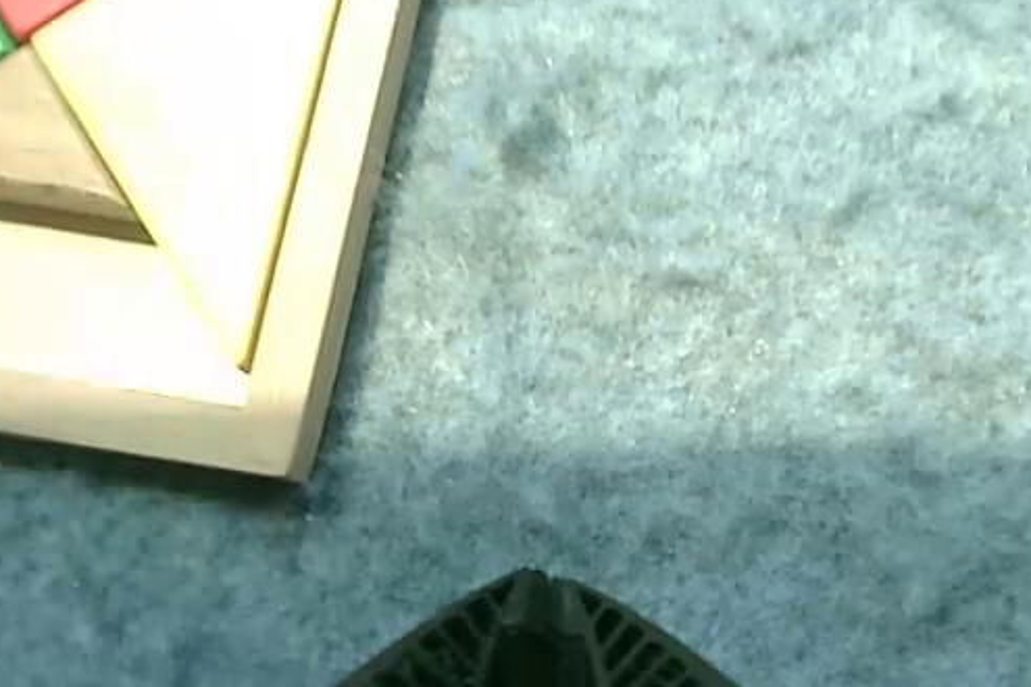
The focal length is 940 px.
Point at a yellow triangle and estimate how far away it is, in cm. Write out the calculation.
Pixel: (184, 67)
Edge pixels: (60, 84), (300, 144)
Size in the image = √((300 − 60)² + (144 − 84)²) = 247 px
Physical size ≈ 4.1 cm
Depth = focal length × physical size ÷ size in the image = 940 × 4.1 ÷ 247 = 15.6 cm
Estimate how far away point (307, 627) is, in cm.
14.1
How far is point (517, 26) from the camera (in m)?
0.158
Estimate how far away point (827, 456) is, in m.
0.141
